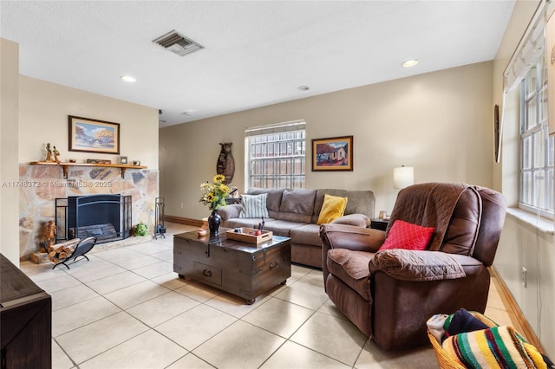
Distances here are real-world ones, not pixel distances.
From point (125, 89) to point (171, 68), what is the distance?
1.25 m

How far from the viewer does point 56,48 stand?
2.73m

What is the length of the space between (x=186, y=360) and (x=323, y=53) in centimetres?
301

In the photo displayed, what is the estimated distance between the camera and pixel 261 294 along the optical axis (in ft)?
7.75

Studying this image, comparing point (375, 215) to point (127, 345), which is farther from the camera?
point (375, 215)

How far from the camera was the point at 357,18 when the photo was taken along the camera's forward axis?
2.23 meters

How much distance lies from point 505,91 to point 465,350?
93.4 inches

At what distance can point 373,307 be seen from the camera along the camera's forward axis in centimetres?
160

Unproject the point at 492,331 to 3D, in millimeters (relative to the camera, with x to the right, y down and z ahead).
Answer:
(971, 663, 1156)

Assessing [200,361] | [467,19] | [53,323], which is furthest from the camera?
[467,19]

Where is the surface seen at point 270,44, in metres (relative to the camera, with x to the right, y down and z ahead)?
(-0.08, -1.45, 2.65)

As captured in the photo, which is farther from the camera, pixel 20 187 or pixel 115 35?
pixel 20 187

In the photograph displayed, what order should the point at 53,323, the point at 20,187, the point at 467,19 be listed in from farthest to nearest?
the point at 20,187, the point at 467,19, the point at 53,323

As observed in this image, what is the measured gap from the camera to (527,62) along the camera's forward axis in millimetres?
1854

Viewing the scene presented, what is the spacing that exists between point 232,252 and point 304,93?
2.96 meters

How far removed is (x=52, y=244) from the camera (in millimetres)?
3316

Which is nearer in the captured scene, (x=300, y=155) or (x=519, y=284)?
(x=519, y=284)

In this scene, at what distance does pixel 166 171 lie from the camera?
6672 millimetres

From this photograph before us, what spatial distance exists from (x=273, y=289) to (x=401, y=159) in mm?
2435

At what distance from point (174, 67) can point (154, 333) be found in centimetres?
290

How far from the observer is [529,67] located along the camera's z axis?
1.91 meters

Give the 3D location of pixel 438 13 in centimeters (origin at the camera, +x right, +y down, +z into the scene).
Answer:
(136, -145, 217)

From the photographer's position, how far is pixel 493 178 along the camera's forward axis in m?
2.94
